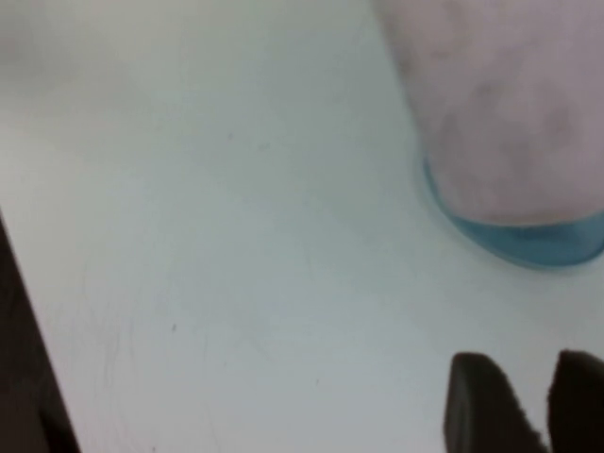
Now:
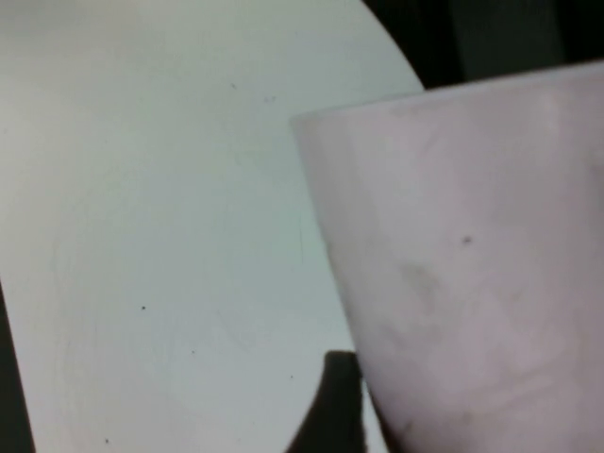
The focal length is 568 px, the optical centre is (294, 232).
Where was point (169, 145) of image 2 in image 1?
[183, 182]
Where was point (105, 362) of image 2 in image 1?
[146, 376]
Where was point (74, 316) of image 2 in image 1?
[112, 336]
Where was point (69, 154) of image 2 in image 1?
[92, 192]
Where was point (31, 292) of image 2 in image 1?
[68, 316]
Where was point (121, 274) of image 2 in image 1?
[153, 295]
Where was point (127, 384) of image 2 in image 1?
[170, 395]
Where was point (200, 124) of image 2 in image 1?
[209, 163]
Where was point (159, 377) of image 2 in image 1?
[200, 386]
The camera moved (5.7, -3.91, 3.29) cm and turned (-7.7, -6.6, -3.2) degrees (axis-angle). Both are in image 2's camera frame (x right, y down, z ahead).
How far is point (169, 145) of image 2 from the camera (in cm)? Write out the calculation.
In image 1: (183, 182)
Lens distortion: small
Without the rotation = (183, 182) rotated by (7.7, 6.6, 3.2) degrees = (253, 101)
Shift in x = 253 - 169 = 84 px
Pixels from centre = 253 - 294 = -41 px
Depth = (focal length · move right - pixels from centre · move ahead) / shift = (568 · 5.7 - (-41) · 3.29) / 84 = (3237.6 - (-134.89)) / 84 = 3372.49 / 84 = 40.1 cm
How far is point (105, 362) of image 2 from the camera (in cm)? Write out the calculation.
In image 1: (146, 376)
Lens distortion: small
Without the rotation = (146, 376) rotated by (7.7, 6.6, 3.2) degrees = (211, 288)
Shift in x = 211 - 105 = 106 px
Pixels from centre = 211 - 294 = -83 px
Depth = (focal length · move right - pixels from centre · move ahead) / shift = (568 · 5.7 - (-83) · 3.29) / 106 = (3237.6 - (-273.07)) / 106 = 3510.67 / 106 = 33.1 cm
